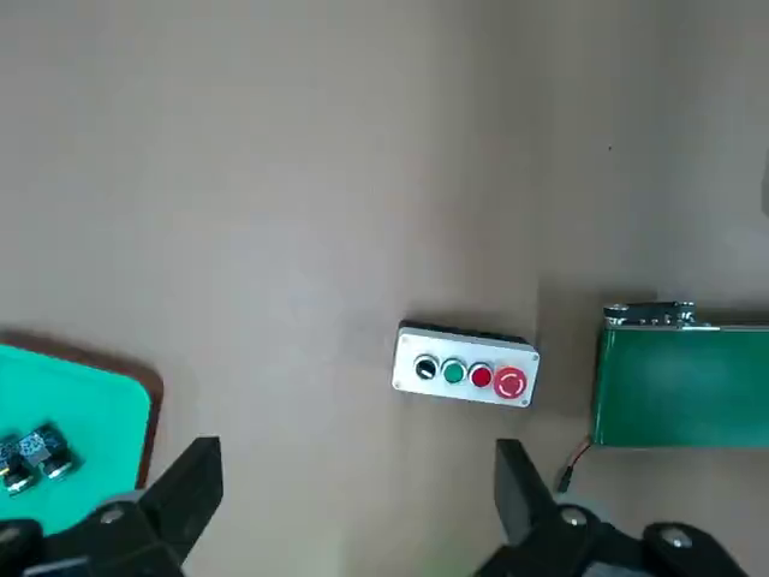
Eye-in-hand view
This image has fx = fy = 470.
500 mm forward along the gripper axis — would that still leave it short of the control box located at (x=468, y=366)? no
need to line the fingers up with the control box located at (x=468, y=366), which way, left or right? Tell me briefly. Hmm, right.
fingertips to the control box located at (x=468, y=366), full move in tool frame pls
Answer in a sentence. You'd move 98 mm to the right, 84 mm down and 394 mm forward.
